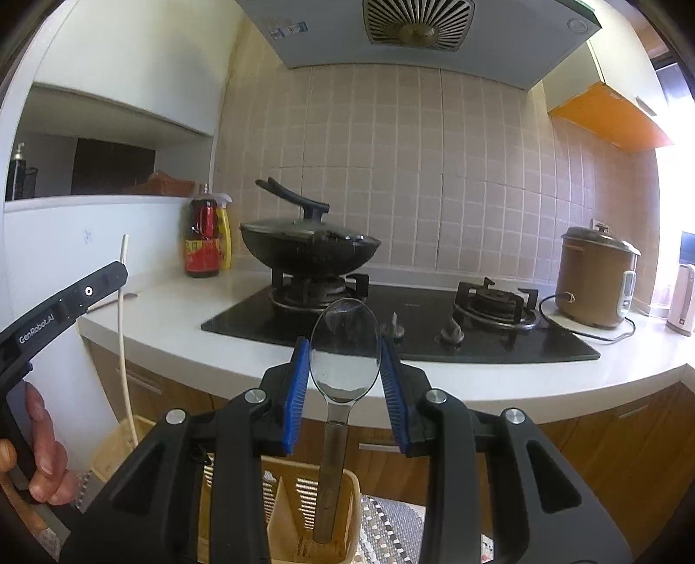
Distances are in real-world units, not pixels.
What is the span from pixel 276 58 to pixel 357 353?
1.11 meters

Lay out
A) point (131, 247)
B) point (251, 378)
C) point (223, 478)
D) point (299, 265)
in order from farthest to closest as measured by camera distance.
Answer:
point (131, 247) > point (299, 265) > point (251, 378) > point (223, 478)

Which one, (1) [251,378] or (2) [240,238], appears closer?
(1) [251,378]

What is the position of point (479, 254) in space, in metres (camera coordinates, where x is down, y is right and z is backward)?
(-0.092, 0.440, -0.795)

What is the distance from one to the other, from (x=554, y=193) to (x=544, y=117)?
0.983 ft

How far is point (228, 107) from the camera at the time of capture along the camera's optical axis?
2.609 feet

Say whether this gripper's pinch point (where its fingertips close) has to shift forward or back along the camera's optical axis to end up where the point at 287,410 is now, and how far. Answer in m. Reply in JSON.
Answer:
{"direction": "back", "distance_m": 0.056}

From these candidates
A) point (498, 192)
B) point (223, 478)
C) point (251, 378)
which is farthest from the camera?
point (498, 192)

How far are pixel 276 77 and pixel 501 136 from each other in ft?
2.72

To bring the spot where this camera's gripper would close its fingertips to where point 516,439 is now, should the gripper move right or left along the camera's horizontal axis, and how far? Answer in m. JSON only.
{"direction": "right", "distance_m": 0.044}

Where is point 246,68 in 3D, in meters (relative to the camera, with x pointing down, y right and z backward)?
(-0.848, -0.391, -0.749)

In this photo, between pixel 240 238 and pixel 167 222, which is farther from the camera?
pixel 240 238

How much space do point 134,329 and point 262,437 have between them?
1.509 ft

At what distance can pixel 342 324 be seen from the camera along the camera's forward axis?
0.13 meters

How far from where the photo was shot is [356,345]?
0.13 m

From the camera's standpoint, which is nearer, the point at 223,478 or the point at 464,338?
the point at 223,478

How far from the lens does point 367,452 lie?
0.31 metres

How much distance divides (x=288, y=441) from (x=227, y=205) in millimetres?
969

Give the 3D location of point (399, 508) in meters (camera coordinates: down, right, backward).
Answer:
(0.254, 0.061, -0.216)

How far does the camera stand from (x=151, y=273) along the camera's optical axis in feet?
2.05

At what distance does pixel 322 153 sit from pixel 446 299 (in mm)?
592

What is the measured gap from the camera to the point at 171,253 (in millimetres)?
706

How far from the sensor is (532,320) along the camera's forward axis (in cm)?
48.7

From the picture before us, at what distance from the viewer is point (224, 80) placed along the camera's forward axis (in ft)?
2.46

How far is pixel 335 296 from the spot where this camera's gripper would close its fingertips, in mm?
439

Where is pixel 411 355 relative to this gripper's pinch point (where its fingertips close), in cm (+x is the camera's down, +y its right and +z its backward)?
(6.7, 9.2, -23.3)

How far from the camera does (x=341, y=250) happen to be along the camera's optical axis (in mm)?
467
